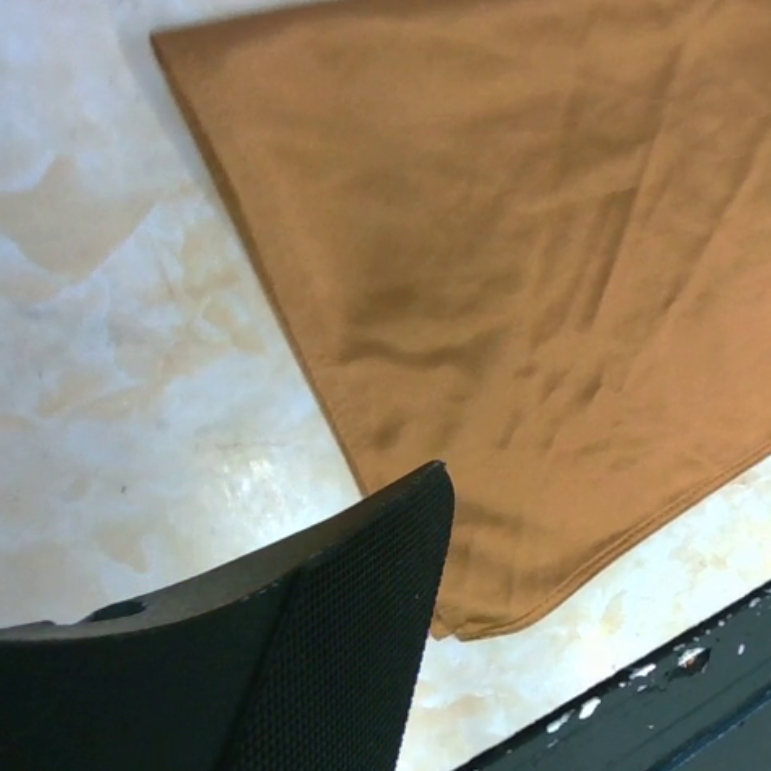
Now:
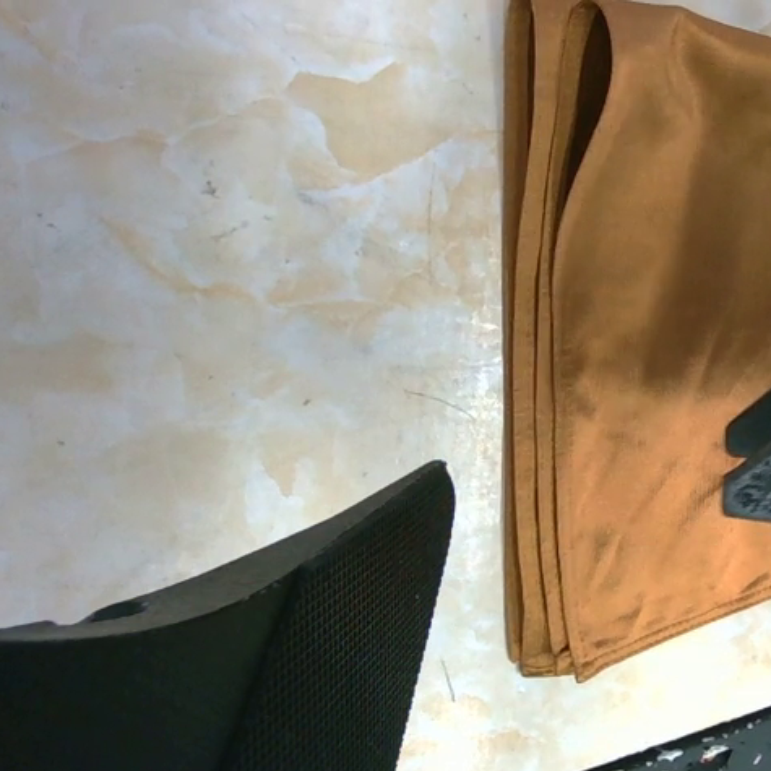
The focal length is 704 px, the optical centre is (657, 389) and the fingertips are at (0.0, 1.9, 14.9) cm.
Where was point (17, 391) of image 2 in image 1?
out of view
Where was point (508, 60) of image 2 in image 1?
[181, 106]
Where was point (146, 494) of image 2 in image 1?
[3, 614]
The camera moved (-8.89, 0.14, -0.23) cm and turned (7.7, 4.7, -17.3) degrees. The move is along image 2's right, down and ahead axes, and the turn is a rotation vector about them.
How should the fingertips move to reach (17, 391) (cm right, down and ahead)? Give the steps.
Same point in image 1: out of view, so can't triangulate
Depth by eye ≈ 16.5 cm
Right of the camera ≈ -15.2 cm
Down from the camera ≈ 0.1 cm
Offset = (right, down, depth) − fingertips = (-15.2, 0.1, 16.5) − (0.0, 1.9, 14.9) = (-15.2, -1.8, 1.6) cm
Between the fingers? no
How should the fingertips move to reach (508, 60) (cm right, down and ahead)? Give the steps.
Same point in image 1: (181, 106)
Lens distortion: small
With the camera's turn undone = (181, 106) rotated by (-7.7, -4.7, 17.3) degrees = (218, 63)
Parallax in x = 218 − 508 = -290 px
Pixels from centre = 218 − 657 = -439 px
Depth = (focal length × move right − pixels from centre × move ahead) ÷ parallax = (704 × (-8.89) − (-439) × (-0.23)) ÷ (-290) = (-6258.56 − 100.97) ÷ (-290) = -6359.53 ÷ (-290) = 21.9 cm
Right of the camera = (x − centre x) × depth ÷ focal length = (508 − 657) × 21.9 ÷ 704 = -4.6 cm
Down from the camera = (y − centre y) × depth ÷ focal length = (60 − 389) × 21.9 ÷ 704 = -10.2 cm
Offset = (right, down, depth) − fingertips = (-4.6, -10.2, 21.9) − (0.0, 1.9, 14.9) = (-4.6, -12.1, 7.0) cm
Between the fingers? no
